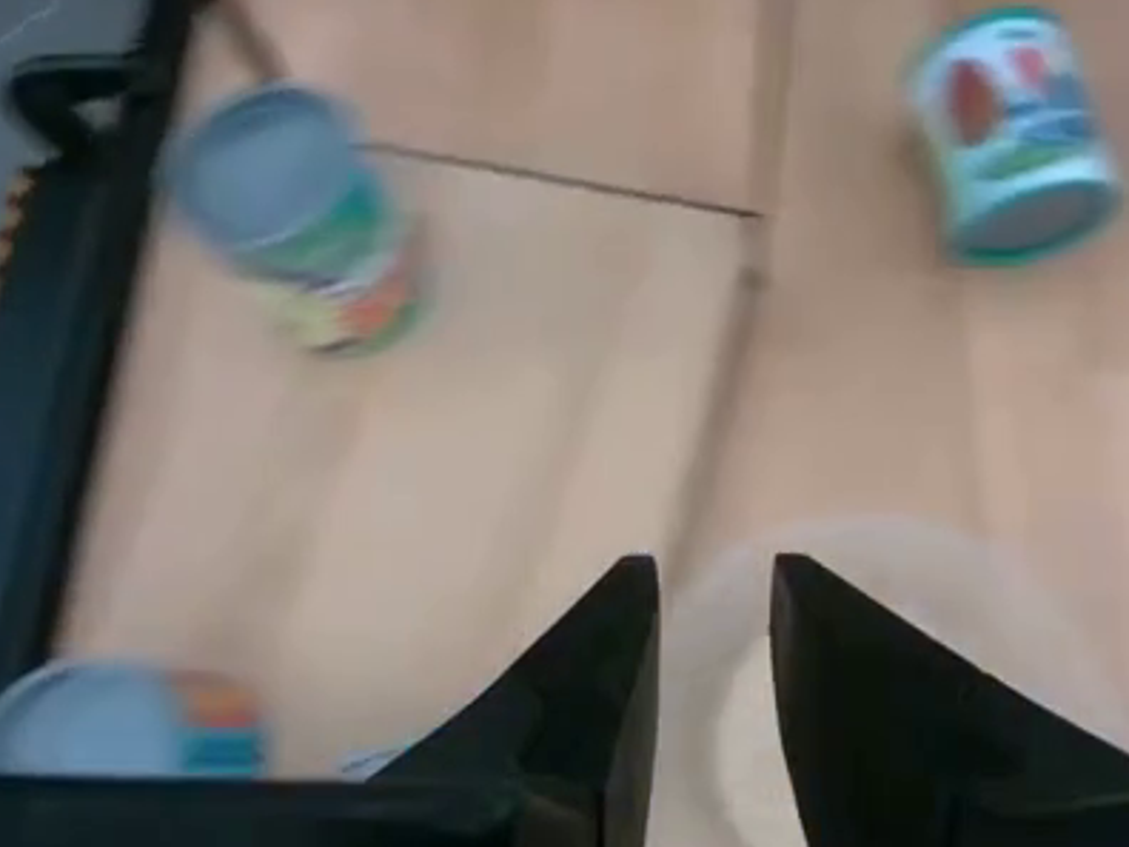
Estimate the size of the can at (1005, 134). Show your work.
Actual size: about 10.0 cm
Opposite edges: (968, 22), (1046, 254)
Apparent size = sqrt((1046 - 968)^2 + (254 - 22)^2) = 245 px
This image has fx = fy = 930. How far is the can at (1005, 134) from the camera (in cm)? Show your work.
Depth = focal length * actual size / apparent size = 930 * 10.0 / 245 = 38.0 cm
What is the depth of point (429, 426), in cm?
35.1
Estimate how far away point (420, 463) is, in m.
0.346
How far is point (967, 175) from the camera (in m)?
0.362
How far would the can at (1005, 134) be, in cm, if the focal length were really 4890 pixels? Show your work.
Depth = focal length * actual size / apparent size = 4890 * 10.0 / 245 = 199.6 cm
